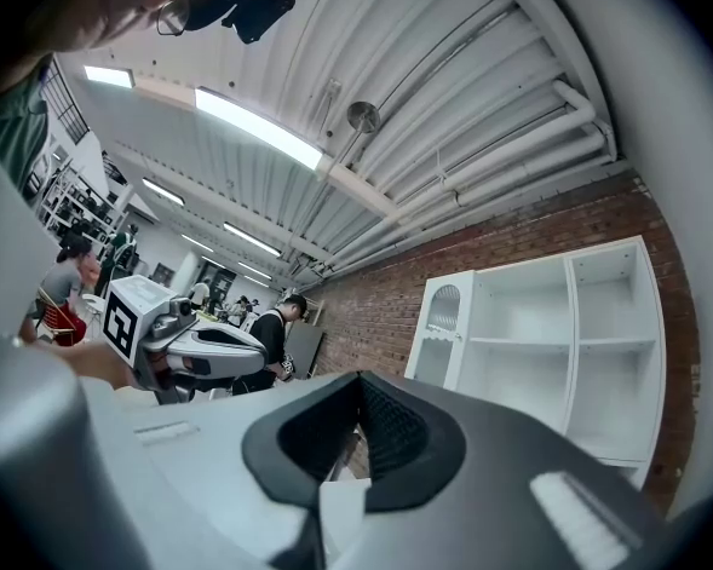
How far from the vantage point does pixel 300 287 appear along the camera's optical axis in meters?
4.863

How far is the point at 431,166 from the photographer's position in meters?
1.362

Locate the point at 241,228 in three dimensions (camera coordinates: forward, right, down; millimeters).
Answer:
(3515, -2482, -1221)

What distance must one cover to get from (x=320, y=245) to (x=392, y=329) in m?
2.437

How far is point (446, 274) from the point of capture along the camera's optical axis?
1.380m

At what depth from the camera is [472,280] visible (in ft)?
2.601

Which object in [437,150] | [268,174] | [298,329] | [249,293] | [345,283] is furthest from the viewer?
[249,293]

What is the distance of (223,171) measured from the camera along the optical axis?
2130 millimetres

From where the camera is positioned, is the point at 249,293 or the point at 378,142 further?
the point at 249,293

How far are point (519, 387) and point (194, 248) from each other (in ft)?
22.897

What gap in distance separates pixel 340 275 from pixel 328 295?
49.0 centimetres

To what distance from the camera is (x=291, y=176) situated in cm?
199.6

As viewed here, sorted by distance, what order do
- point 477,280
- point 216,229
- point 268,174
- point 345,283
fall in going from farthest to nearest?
point 216,229
point 345,283
point 268,174
point 477,280

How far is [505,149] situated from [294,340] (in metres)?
3.119

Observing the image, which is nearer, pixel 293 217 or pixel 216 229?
pixel 293 217

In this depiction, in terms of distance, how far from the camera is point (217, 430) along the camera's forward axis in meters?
0.040

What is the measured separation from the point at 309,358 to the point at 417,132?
312.4 cm

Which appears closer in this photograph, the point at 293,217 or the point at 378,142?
the point at 378,142

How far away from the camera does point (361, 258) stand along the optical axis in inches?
99.24

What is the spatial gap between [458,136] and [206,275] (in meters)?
6.341

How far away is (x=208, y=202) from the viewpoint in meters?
2.709

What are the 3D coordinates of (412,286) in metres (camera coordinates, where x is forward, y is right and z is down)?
(1.684, 0.526, 0.011)

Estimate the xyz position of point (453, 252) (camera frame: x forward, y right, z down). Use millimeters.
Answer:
(1405, 808, -275)
